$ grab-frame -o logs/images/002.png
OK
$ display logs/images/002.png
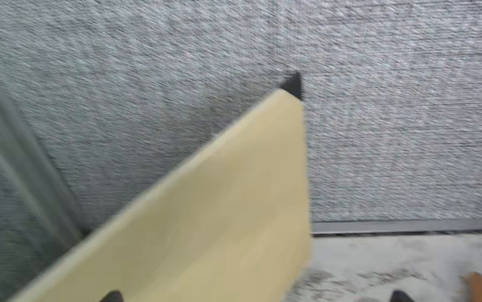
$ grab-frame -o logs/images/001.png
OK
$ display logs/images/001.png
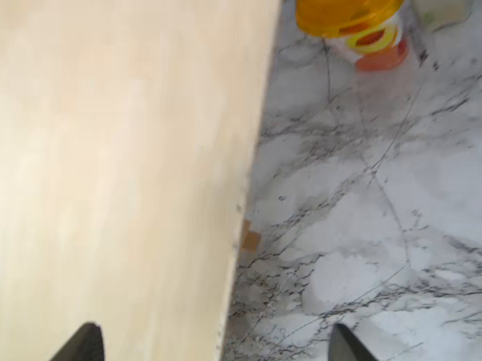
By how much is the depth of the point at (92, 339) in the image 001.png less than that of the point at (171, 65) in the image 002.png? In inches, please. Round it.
13 inches
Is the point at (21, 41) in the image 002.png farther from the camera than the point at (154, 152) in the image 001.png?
yes
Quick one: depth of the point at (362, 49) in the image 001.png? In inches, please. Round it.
roughly 14 inches
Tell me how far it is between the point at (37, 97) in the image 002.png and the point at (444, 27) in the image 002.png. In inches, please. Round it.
roughly 21 inches
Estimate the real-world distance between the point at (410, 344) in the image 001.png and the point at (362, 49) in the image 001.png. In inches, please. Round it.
roughly 10 inches
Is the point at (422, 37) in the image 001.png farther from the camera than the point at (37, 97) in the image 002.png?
no
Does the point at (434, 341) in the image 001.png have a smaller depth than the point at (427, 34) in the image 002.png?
yes
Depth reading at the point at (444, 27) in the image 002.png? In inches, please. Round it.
roughly 15 inches
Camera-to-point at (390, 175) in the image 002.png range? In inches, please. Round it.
roughly 21 inches
